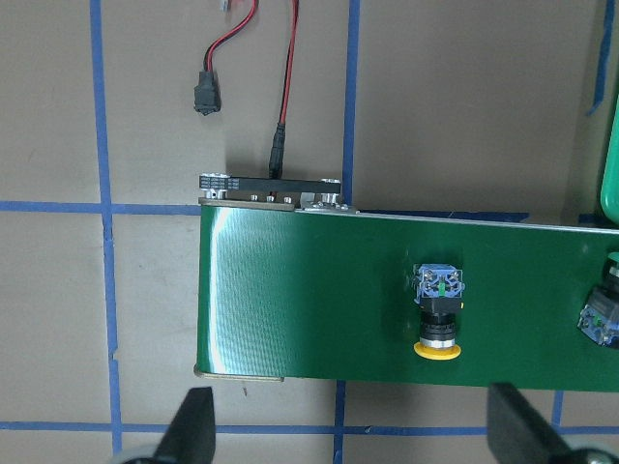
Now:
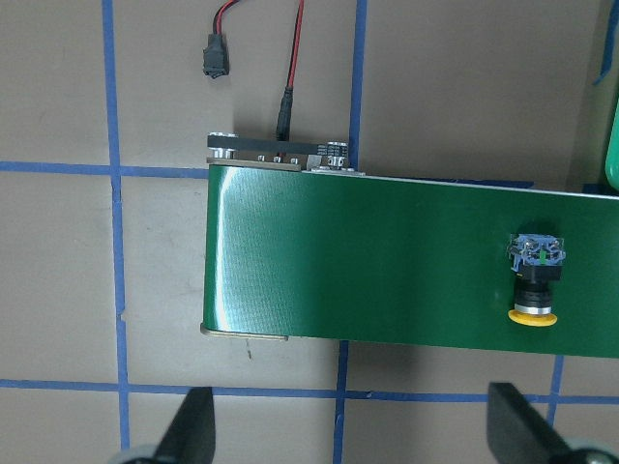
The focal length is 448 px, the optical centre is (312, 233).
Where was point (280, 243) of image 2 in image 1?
[274, 283]
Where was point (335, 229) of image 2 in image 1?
[329, 268]
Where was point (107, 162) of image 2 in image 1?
[98, 200]
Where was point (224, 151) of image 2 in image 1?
[216, 191]
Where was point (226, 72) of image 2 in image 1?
[218, 109]
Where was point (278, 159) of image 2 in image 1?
[271, 198]
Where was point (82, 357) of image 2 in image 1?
[74, 397]
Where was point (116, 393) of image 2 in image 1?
[109, 433]
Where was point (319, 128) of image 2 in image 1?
[312, 162]
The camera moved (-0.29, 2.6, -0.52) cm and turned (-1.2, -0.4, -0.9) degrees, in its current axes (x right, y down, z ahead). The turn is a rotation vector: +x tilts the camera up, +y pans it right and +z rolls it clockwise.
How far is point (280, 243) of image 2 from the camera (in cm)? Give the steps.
Same point in image 1: (274, 283)
Lens distortion: small
Corrected for the turn = (274, 283) rotated by (1.2, 0.4, 0.9) degrees = (277, 273)
Shift in y = 273 - 243 = 30 px
Pixels from centre = 273 - 233 = 40 px
Depth = (focal length * move down - pixels from centre * move ahead) / shift = (448 * 2.6 - 40 * (-0.52)) / 30 = (1164.8 - (-20.8)) / 30 = 1185.6 / 30 = 39.5 cm
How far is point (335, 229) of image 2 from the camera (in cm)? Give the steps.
Same point in image 1: (329, 268)
Lens distortion: small
Corrected for the turn = (329, 268) rotated by (1.2, 0.4, 0.9) degrees = (332, 259)
Shift in y = 259 - 229 = 30 px
Pixels from centre = 259 - 233 = 26 px
Depth = (focal length * move down - pixels from centre * move ahead) / shift = (448 * 2.6 - 26 * (-0.52)) / 30 = (1164.8 - (-13.52)) / 30 = 1178.32 / 30 = 39.3 cm
